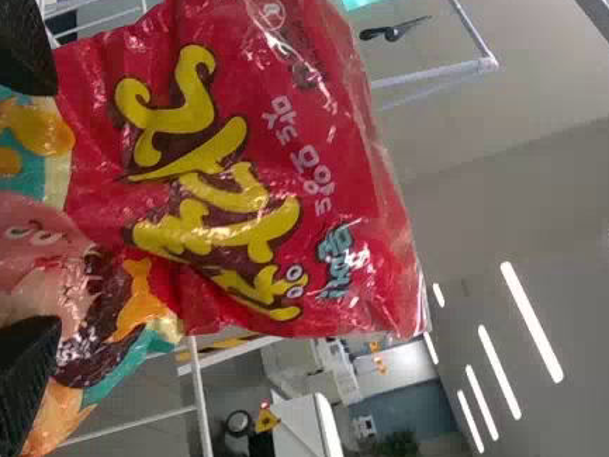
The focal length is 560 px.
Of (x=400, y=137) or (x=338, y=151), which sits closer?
(x=338, y=151)

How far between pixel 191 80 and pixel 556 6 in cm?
169.1

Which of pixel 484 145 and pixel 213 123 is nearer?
pixel 213 123

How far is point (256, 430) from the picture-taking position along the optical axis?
148.09 inches

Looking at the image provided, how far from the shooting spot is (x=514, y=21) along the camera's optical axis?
1.593 meters

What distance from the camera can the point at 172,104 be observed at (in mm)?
192

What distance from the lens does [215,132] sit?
7.53 inches

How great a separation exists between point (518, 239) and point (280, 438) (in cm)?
236.8

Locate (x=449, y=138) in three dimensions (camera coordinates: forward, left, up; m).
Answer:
(1.451, -0.371, 0.234)

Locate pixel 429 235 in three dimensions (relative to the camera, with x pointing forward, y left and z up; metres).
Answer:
(1.709, -0.375, -0.019)

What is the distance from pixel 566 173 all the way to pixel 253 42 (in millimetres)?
1577

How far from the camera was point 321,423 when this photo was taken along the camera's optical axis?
11.938 feet

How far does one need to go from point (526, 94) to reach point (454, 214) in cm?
37.7

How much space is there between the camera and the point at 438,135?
1.462m

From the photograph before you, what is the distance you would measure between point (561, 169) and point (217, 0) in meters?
1.549

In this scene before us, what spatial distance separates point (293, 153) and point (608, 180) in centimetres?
174.6

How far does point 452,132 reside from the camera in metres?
1.459

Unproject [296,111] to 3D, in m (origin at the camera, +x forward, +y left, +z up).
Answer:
(0.191, 0.003, 0.041)

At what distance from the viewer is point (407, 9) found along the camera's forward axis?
1.702m

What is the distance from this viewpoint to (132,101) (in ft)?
0.626
